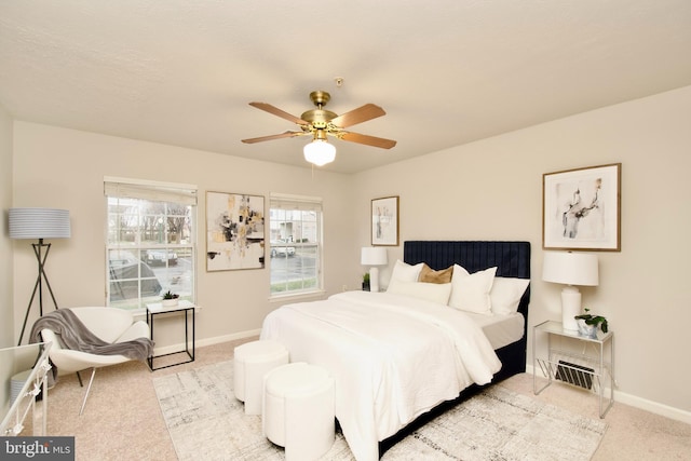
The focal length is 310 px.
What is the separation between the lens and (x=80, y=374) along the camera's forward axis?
3197 mm

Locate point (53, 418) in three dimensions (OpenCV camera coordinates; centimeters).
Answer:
(-230, 148, 242)

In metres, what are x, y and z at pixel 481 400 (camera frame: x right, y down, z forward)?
(1.20, 1.50, 2.73)

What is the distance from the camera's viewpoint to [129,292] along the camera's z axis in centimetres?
372

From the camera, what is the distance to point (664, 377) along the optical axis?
2.52 meters

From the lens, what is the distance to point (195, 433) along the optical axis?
226cm

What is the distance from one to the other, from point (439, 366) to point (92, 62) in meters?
3.21

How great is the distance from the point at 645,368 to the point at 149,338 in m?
4.63

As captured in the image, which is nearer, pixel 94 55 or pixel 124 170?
pixel 94 55

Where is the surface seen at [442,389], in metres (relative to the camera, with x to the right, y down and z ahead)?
(0.71, 1.17, 2.27)

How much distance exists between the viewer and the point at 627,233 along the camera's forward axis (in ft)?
8.85

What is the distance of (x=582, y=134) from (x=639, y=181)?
64 cm

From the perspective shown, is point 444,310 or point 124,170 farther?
point 124,170

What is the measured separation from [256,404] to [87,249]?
8.59ft

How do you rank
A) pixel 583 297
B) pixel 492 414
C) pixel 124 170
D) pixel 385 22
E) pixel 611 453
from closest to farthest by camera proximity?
1. pixel 385 22
2. pixel 611 453
3. pixel 492 414
4. pixel 583 297
5. pixel 124 170

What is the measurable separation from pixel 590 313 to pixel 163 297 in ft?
15.4

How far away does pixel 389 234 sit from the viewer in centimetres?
496

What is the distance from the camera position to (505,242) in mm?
3461

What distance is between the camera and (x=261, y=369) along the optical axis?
251 cm

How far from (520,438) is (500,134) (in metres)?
2.95

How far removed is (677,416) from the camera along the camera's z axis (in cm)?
245

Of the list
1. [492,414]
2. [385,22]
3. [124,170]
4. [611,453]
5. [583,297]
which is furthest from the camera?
[124,170]

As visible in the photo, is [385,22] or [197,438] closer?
[385,22]
